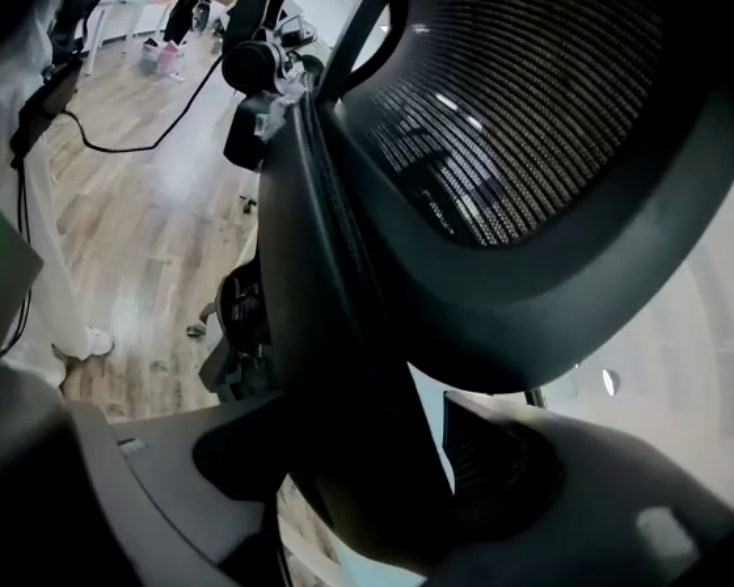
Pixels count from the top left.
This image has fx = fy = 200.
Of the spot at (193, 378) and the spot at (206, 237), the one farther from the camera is the spot at (206, 237).
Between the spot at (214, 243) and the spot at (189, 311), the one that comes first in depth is the spot at (189, 311).
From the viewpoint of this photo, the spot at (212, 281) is 35.3 inches away.
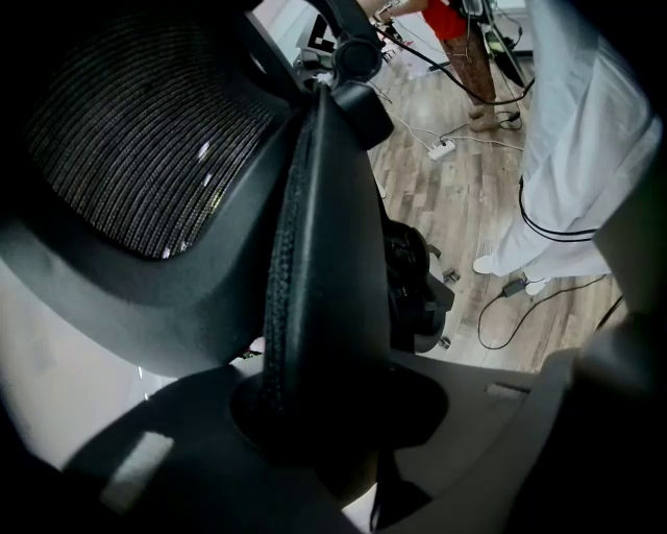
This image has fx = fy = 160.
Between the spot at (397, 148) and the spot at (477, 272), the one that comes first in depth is the spot at (477, 272).
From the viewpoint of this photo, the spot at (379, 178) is 55.9 inches away.
